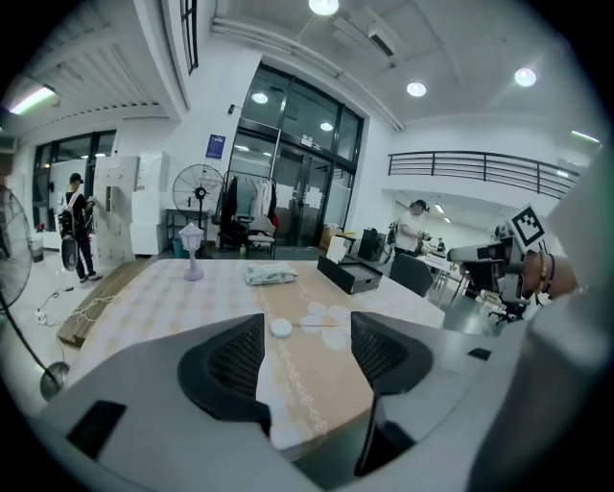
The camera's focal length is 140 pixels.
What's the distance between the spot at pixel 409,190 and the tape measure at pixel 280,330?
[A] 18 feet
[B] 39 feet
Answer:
[A] 18 feet
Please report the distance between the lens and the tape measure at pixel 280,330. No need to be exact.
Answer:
1 foot
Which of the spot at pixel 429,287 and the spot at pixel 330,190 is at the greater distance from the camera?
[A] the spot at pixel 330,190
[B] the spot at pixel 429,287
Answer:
[A] the spot at pixel 330,190
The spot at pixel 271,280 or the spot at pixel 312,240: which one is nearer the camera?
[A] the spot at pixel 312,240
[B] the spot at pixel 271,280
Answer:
[B] the spot at pixel 271,280
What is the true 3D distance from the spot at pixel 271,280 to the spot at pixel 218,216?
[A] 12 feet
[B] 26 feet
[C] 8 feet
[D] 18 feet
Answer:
[C] 8 feet
